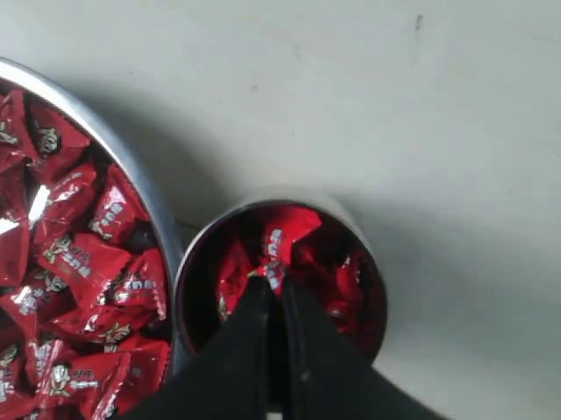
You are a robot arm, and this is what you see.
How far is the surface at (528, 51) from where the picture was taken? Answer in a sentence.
The estimated depth of the surface at (528, 51) from the camera is 20.3 centimetres.
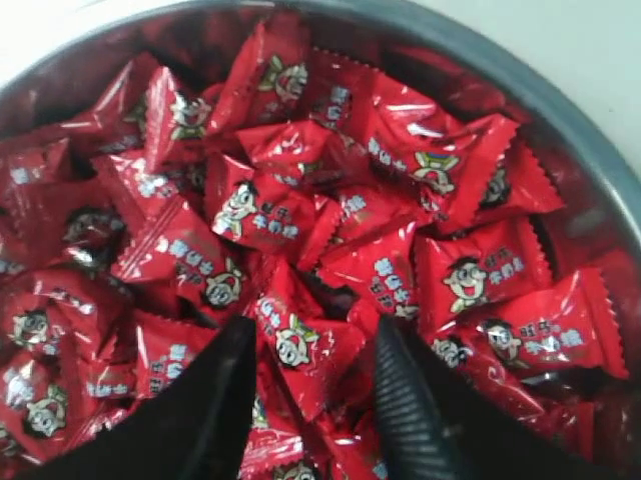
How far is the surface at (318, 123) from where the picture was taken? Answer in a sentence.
The estimated depth of the surface at (318, 123) from the camera is 13.4 centimetres.
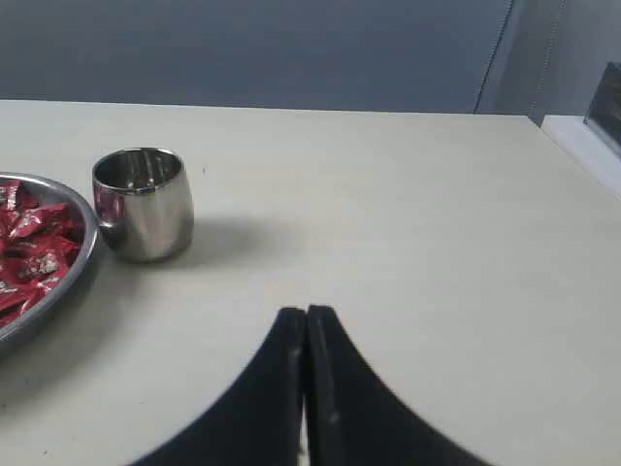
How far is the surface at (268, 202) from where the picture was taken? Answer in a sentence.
The estimated depth of the surface at (268, 202) from the camera is 47.1 centimetres.
